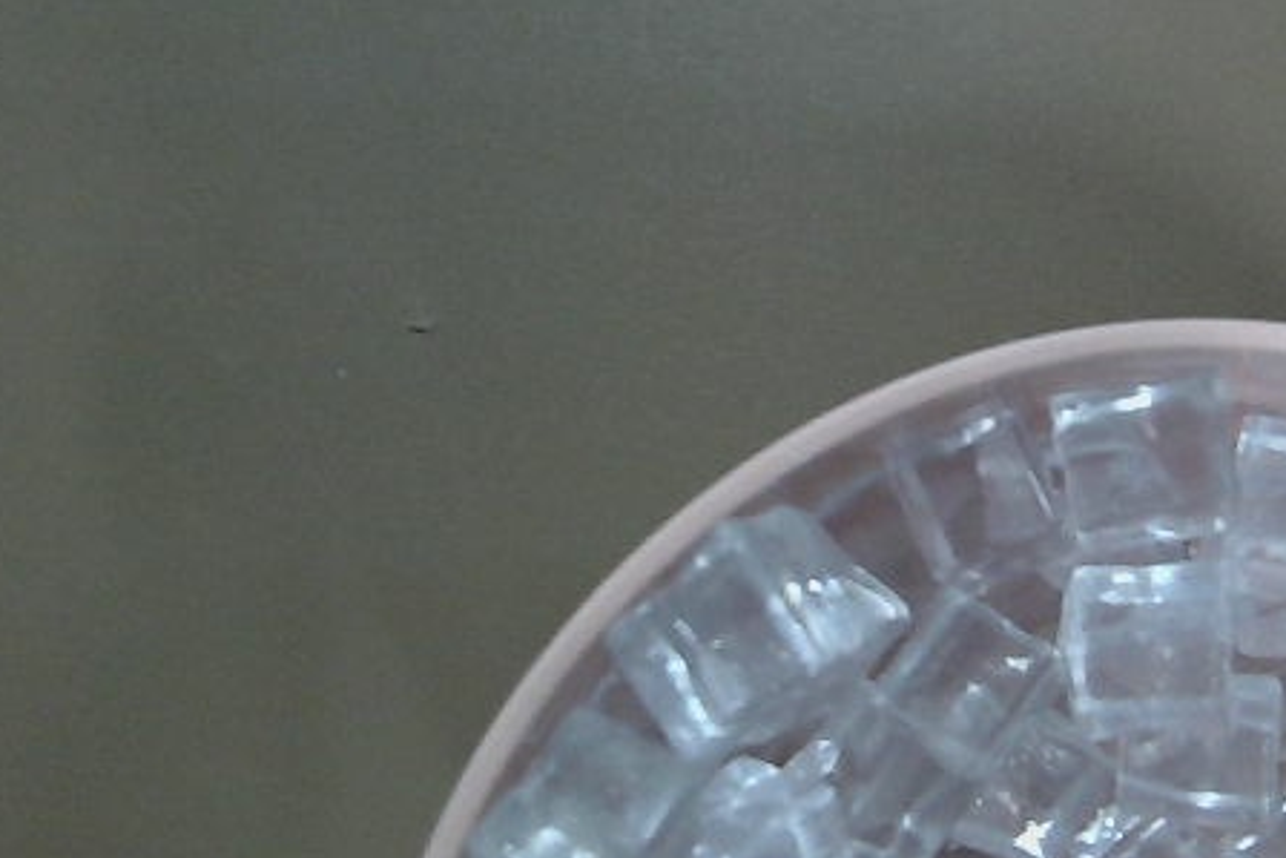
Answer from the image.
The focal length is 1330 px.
The estimated depth of the ice near (733,655) from the camera is 0.17 m.
The true width of the ice near (733,655) is 0.03 m.
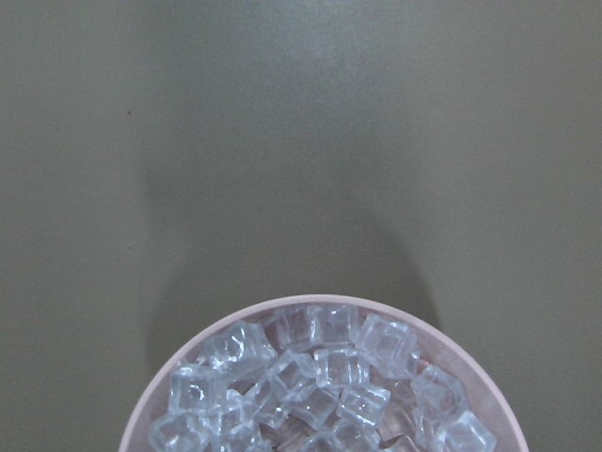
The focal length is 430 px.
The estimated depth of the ice near (388,343) from the camera is 0.23 m.
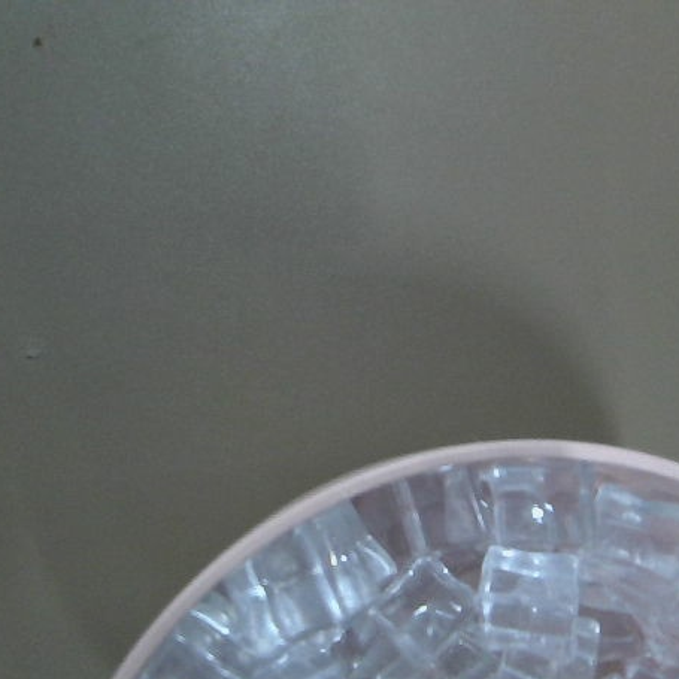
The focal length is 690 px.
The estimated depth of the ice near (530,588) from the camera is 0.19 m.
